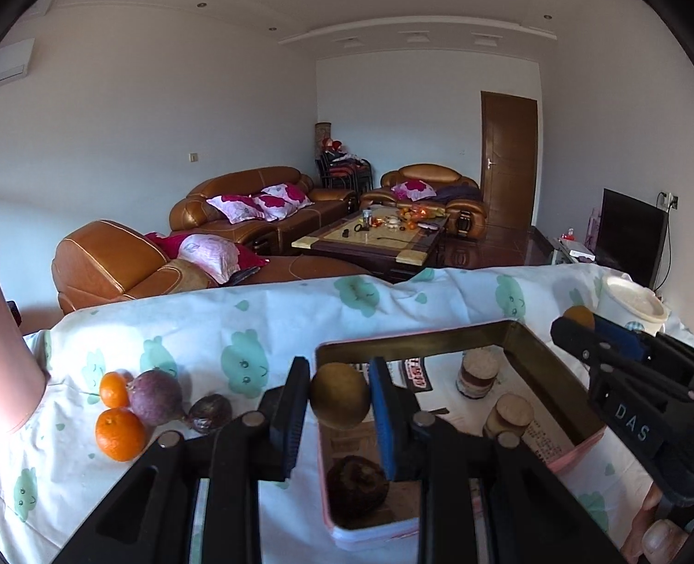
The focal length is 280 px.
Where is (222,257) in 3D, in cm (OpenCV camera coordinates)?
(-55.7, -11.3, 118.3)

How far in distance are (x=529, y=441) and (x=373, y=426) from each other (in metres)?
0.129

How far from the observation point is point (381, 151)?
403.3 centimetres

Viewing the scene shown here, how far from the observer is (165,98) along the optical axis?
176.5cm

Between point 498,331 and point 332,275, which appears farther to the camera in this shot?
point 332,275

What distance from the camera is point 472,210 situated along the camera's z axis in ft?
9.736

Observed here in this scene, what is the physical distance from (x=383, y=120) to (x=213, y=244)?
3.691 metres

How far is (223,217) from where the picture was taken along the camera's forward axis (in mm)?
2204

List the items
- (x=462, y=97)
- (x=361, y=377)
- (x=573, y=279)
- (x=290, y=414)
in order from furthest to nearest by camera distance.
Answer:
1. (x=462, y=97)
2. (x=573, y=279)
3. (x=361, y=377)
4. (x=290, y=414)

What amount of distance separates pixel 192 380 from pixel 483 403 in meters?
0.260

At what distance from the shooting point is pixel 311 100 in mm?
3888

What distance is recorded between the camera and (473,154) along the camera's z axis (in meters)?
3.581

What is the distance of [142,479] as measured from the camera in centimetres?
4.3

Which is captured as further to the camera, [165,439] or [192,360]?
[192,360]

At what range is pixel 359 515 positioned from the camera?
11.9 centimetres

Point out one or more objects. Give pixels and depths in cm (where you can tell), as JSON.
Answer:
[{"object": "purple passion fruit", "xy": [155, 396], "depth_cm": 16.6}, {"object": "pink tin", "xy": [572, 384], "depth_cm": 15.8}, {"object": "brownish-yellow round fruit", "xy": [340, 401], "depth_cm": 10.2}, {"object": "dark wrinkled fruit", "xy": [357, 490], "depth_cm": 12.5}, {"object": "pink jug", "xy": [0, 348]}]

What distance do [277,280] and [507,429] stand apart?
124.5cm

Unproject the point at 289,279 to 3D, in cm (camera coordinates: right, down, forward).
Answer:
(-27.0, -1.1, 131.5)
